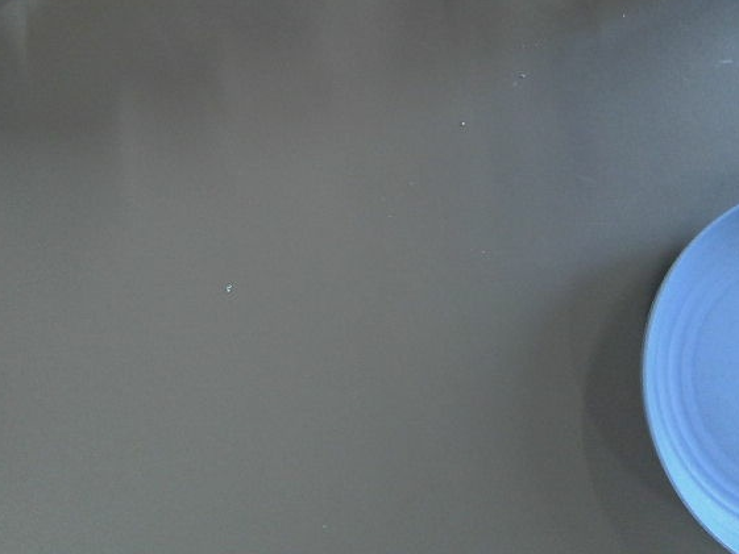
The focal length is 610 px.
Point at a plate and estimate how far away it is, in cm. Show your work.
Position in the image: (705, 336)
Endpoints: (704, 230), (704, 527)
Apparent size = 527 - 230 = 297 px
True size ~ 16.6 cm
Depth = focal length * true size / apparent size = 610 * 16.6 / 297 = 34.1 cm
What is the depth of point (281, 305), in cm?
35.3
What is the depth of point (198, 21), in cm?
36.7
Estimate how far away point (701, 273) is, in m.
0.357
